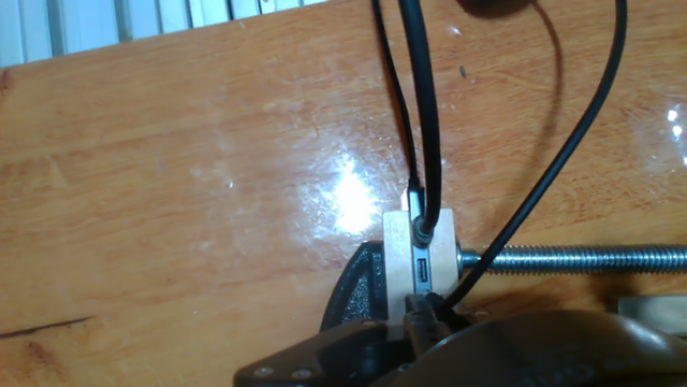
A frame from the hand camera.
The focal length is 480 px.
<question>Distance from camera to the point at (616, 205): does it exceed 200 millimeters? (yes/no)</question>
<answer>Yes.</answer>
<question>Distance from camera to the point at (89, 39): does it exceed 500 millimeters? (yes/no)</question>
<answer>No.</answer>
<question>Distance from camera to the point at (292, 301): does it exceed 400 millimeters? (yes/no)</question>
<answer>No.</answer>
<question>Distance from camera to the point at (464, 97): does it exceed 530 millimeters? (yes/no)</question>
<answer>No.</answer>
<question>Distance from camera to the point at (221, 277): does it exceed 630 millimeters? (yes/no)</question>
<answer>No.</answer>
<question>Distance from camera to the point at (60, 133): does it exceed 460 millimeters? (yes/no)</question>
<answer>No.</answer>
